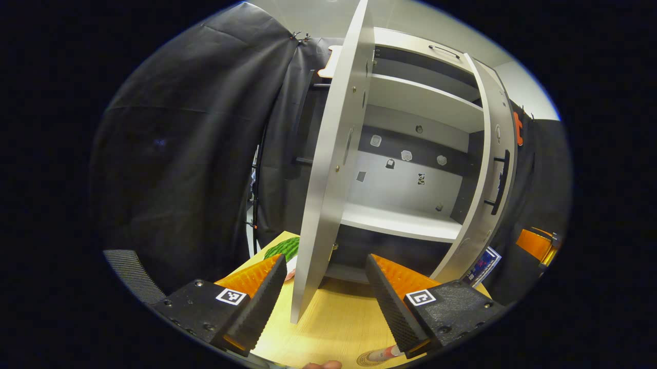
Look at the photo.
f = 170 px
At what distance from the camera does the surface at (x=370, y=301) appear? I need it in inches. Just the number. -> 17.5
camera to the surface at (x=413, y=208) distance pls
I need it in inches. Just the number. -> 25.0
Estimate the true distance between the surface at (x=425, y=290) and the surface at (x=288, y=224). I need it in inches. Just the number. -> 31.3
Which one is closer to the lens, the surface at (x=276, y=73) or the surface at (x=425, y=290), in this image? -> surface at (x=425, y=290)
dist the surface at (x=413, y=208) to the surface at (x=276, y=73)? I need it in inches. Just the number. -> 35.7
